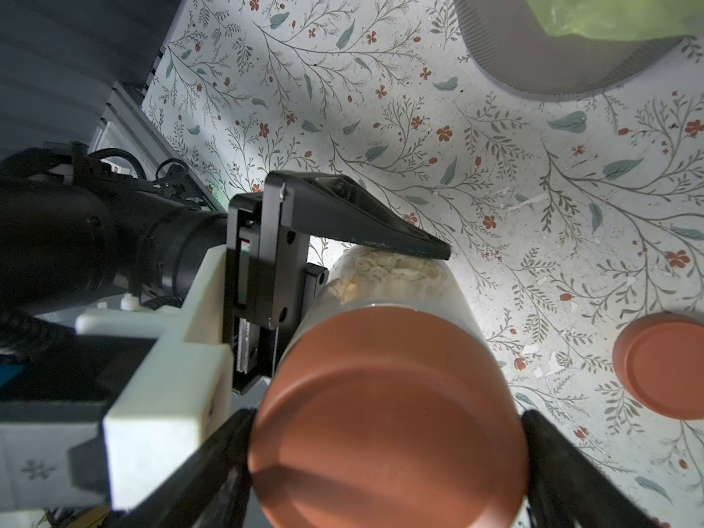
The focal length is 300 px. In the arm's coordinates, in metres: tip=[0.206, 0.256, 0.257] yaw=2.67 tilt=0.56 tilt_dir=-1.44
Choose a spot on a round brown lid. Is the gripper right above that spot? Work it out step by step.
Round brown lid: at (387, 437)
Where the gripper would land: (392, 428)
Error right in the image ≈ 0.004 m
Error up in the image ≈ 0.007 m (as if seen from straight overhead; perspective puts the point's pixel below the landing spot)
Image right, in the arm's axes = (cos(yaw), sin(yaw)) = (cos(2.67), sin(2.67)) = (-0.891, 0.454)
Image up, in the arm's axes = (-sin(yaw), cos(yaw)) = (-0.454, -0.891)
Move = error right · image right + error up · image up = 0.004 · (-0.891, 0.454) + 0.007 · (-0.454, -0.891) = (-0.007, -0.004) m
Goal = tip + move = (0.206, 0.256) + (-0.007, -0.004) = (0.199, 0.252) m
Distance to move = √((-0.007)² + (-0.004)²) = 0.008 m
Lined up (within 0.02 m)? 0.008 < 0.02, so yes
